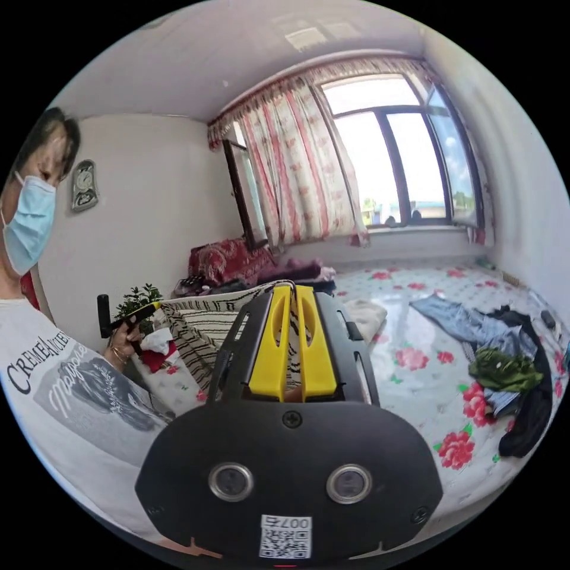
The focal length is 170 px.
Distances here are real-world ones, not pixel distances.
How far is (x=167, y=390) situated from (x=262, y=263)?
1.943m

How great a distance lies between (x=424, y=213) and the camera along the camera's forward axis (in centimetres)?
159.1

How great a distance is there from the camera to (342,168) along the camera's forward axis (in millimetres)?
1744

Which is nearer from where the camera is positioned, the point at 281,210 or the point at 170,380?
the point at 170,380

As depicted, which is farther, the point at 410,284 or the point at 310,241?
the point at 310,241

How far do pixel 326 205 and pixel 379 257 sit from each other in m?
0.962

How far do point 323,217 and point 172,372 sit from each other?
2.308 meters

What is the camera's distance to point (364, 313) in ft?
2.946

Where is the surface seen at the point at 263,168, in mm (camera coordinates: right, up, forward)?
(-298, 1736, 2034)

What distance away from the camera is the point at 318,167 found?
1.863 m

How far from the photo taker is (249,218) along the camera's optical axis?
219.4 centimetres

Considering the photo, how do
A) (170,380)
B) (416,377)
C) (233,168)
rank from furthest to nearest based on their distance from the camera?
1. (233,168)
2. (170,380)
3. (416,377)

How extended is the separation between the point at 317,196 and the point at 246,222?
1044 mm

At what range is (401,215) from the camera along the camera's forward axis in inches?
67.91

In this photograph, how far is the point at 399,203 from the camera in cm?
169.6

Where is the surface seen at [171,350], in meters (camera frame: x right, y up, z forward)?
(-0.803, -0.438, 0.978)

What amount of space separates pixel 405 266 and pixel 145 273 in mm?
2991

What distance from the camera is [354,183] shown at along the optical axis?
69.50 inches

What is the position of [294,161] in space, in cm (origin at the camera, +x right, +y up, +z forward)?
(13.2, 174.6, 188.3)

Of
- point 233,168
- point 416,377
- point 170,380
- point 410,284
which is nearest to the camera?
point 416,377

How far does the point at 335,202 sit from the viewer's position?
1964 mm

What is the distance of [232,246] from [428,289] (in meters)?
2.223
